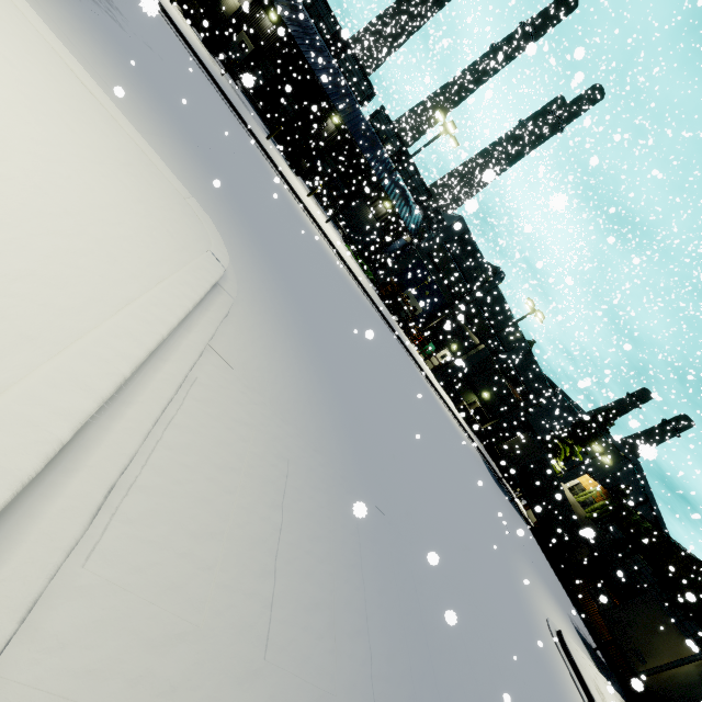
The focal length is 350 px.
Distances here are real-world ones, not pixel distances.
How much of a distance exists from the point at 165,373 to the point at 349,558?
9.34 ft

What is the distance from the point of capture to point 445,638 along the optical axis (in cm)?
491

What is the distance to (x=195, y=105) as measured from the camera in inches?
426

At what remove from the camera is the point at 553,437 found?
4062 centimetres

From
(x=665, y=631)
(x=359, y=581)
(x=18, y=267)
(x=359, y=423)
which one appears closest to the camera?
(x=18, y=267)

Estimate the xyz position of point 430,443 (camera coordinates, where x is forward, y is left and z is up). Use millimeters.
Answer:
(12516, -2836, -3305)

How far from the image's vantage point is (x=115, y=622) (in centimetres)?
182

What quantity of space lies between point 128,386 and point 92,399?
58 centimetres

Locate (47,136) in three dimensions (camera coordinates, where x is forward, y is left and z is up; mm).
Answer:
(3154, 2726, 1927)

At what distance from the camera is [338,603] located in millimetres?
3383

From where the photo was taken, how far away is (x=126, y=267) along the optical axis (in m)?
3.07

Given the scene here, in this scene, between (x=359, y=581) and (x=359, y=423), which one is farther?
(x=359, y=423)

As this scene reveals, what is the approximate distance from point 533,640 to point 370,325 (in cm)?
1207

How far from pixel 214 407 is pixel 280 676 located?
216 centimetres

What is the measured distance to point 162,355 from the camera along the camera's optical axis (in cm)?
312

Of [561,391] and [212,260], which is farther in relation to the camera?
[561,391]

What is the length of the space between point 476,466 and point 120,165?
2228cm

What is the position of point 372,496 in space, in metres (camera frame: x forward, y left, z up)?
(5.52, -0.34, -2.28)

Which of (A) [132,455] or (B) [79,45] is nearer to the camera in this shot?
(A) [132,455]

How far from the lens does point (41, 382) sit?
73.6 inches

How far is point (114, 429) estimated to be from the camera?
91.4 inches

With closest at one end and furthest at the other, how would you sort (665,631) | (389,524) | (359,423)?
(389,524)
(359,423)
(665,631)

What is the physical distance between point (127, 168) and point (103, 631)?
452 centimetres
